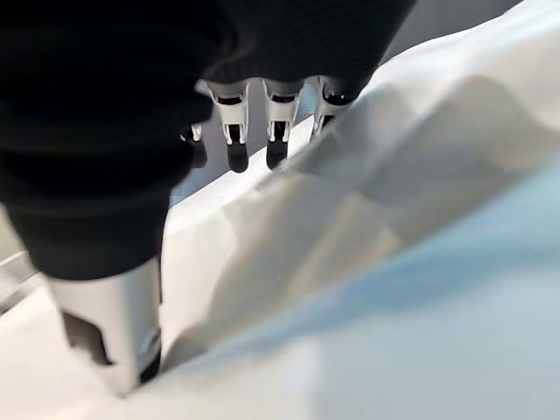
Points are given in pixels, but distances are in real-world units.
Report the point-to-point distance between the point at (252, 397) and the point at (93, 271).
61 millimeters

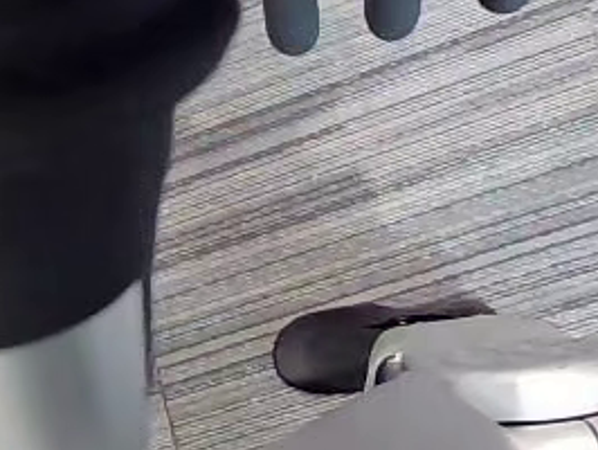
Report the point-to-point distance between the point at (367, 329) and the point at (594, 381).
217 millimeters

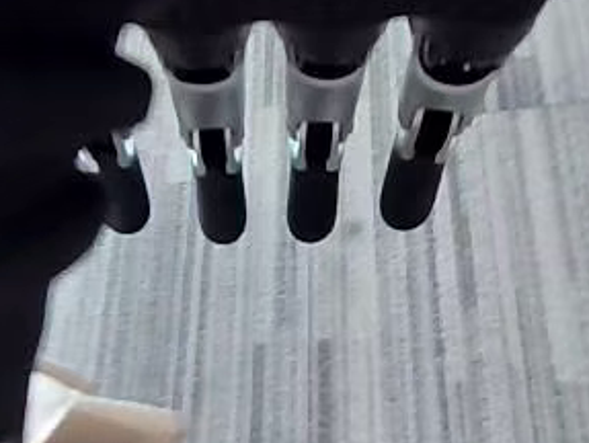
Report the point-to-point distance between the point at (489, 74) and the point at (232, 208).
87 millimeters

